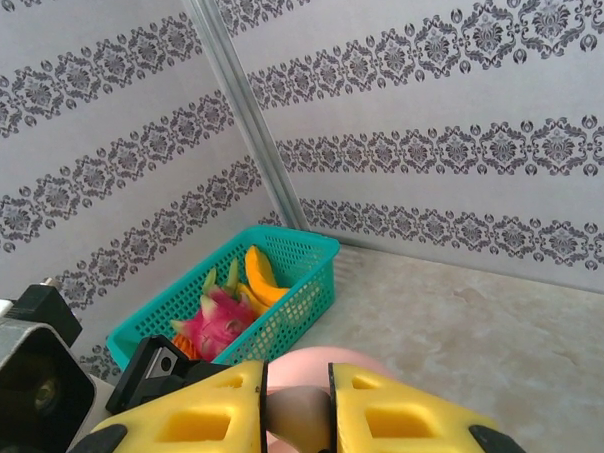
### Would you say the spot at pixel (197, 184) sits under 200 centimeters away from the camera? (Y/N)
Y

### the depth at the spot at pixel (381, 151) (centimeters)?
62.1 centimeters

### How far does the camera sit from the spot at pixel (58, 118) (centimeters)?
57.0 centimeters

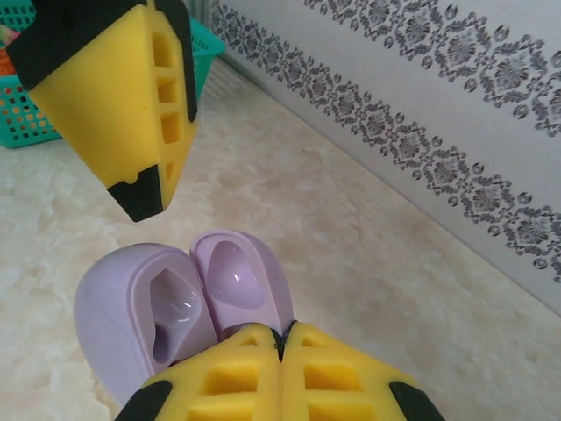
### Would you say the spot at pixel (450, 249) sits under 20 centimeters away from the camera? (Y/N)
N

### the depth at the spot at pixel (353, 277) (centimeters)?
39.1 centimeters

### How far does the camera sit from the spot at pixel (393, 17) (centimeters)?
42.4 centimeters

